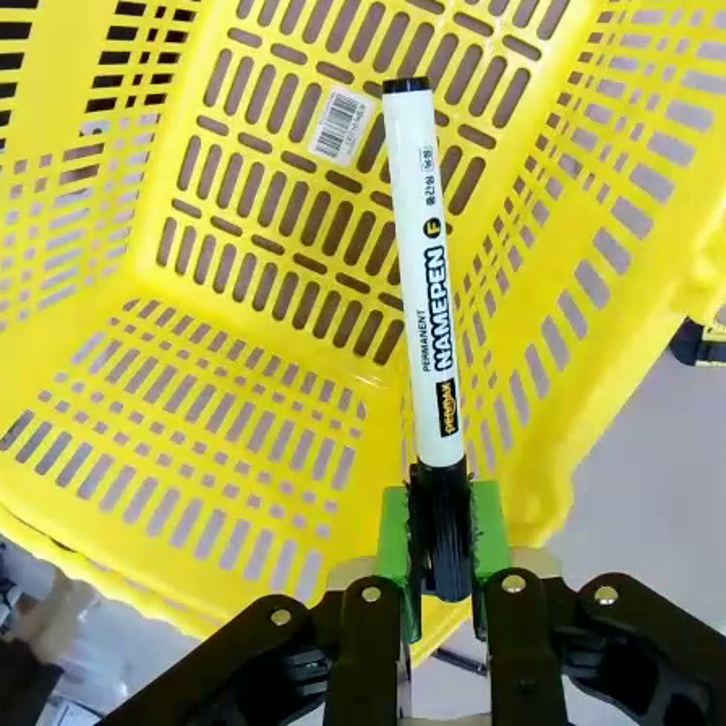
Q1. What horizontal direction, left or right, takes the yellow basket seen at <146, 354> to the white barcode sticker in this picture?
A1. right

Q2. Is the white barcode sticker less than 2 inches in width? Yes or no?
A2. Yes.

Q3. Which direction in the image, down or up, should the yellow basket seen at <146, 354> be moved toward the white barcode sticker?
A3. up

